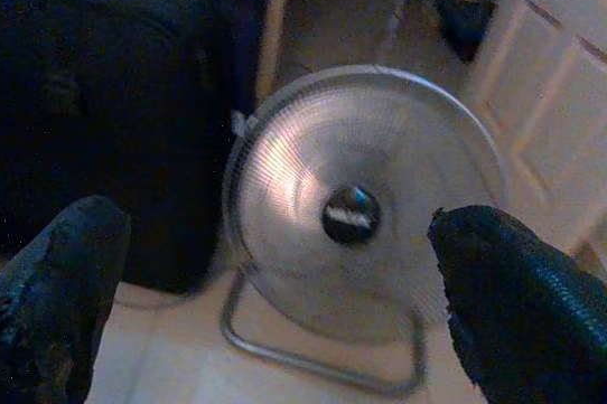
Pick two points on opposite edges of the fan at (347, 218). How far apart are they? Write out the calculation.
True size: about 56.3 cm
Endpoints: (281, 361), (414, 76)
Size in pixels = sqrt((414 - 281)^2 + (361 - 76)^2) = 315 px
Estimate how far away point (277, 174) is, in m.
0.752
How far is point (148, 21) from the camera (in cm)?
61.9
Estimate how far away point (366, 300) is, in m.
0.743
